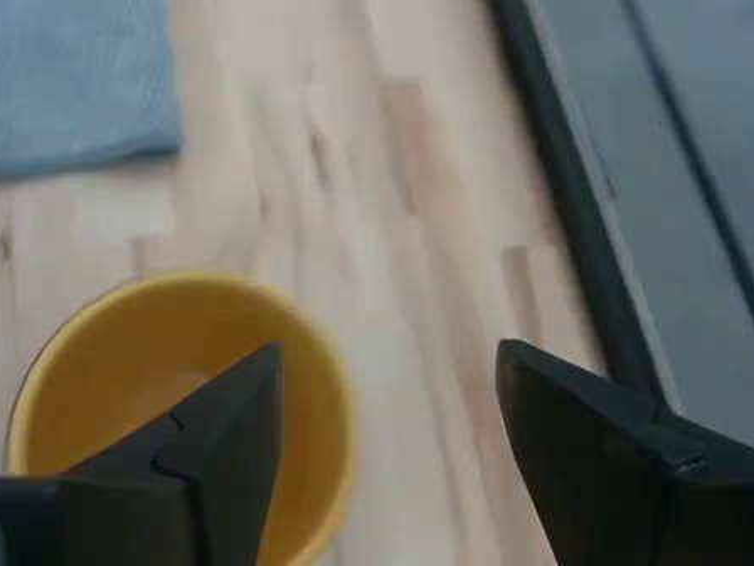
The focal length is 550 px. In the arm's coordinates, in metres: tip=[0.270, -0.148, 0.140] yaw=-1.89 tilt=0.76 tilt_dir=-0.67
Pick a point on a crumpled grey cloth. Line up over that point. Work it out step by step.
Crumpled grey cloth: pixel (27, 61)
Going straight down, the gripper lands at: (317, 390)
Error right in the image ≈ -0.118 m
Error up in the image ≈ 0.154 m
Image right, in the arm's axes = (cos(yaw), sin(yaw)) = (cos(-1.89), sin(-1.89)) = (-0.314, -0.949)
Image up, in the arm's axes = (-sin(yaw), cos(yaw)) = (0.949, -0.314)
Move = error right × image right + error up × image up = -0.118 × (-0.314, -0.949) + 0.154 × (0.949, -0.314) = (0.183, 0.064) m
New position = tip + move = (0.270, -0.148) + (0.183, 0.064) = (0.453, -0.084) m
Length of the move = √(0.183² + 0.064²) = 0.194 m
Already lined up (within 0.02 m)? 0.194 ≥ 0.02, so no
